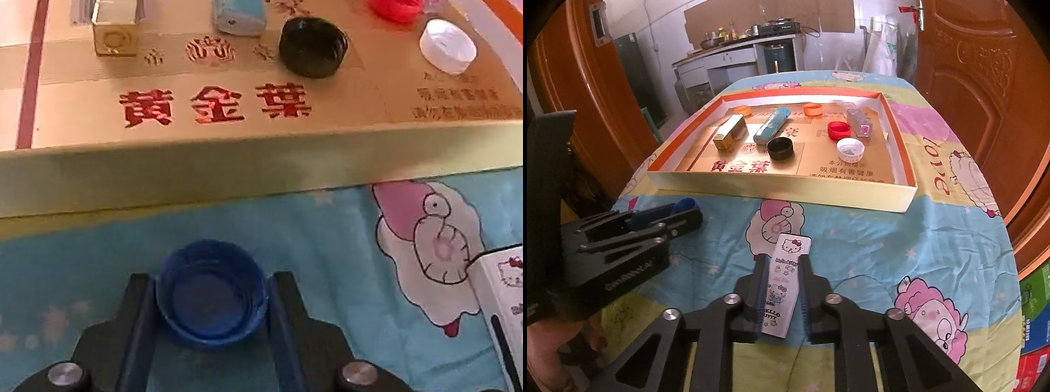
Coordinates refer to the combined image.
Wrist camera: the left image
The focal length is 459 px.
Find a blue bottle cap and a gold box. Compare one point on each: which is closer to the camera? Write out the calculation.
Blue bottle cap: pixel (211, 302), depth ≈ 12.3 cm
Gold box: pixel (117, 5), depth ≈ 18.2 cm
Comparison: 12.3 < 18.2
Answer: blue bottle cap
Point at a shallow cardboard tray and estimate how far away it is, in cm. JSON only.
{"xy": [218, 169], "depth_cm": 13.7}
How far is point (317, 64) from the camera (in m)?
0.19
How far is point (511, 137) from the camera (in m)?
0.16
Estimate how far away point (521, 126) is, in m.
0.15
